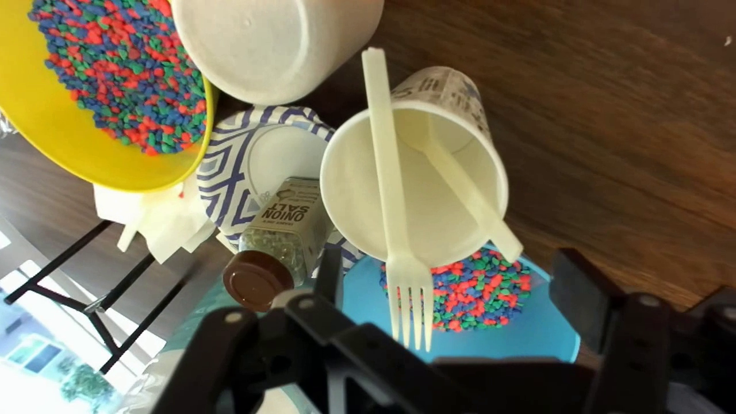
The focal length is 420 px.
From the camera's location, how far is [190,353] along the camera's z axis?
95 millimetres

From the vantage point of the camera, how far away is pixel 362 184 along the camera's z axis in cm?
20.9

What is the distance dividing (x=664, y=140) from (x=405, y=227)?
186 millimetres

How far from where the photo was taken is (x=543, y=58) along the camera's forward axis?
0.857 feet

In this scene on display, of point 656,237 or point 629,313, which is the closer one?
point 629,313

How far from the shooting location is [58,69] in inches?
12.62

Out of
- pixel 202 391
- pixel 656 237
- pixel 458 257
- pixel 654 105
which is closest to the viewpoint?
pixel 202 391

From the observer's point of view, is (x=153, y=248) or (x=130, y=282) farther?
(x=153, y=248)

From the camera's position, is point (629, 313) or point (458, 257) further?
point (458, 257)

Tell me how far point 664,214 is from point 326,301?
0.28 meters

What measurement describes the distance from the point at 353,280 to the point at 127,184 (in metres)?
0.19

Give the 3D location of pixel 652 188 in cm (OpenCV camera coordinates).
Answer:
(19.2, -1.5, 28.8)

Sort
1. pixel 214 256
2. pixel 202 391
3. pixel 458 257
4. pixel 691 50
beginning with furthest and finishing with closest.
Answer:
pixel 214 256
pixel 691 50
pixel 458 257
pixel 202 391

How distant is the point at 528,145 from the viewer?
0.966 feet

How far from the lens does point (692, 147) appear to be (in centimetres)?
26.7

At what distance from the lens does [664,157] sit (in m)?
0.28

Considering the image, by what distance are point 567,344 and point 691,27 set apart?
20.9 cm

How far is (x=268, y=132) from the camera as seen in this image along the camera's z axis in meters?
0.33

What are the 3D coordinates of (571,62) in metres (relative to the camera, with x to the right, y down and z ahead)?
(0.123, -0.090, 0.259)

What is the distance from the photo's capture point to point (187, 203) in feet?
1.28

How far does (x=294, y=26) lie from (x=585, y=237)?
26.1cm

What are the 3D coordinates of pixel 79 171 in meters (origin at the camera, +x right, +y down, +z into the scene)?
(-0.222, -0.029, 0.321)
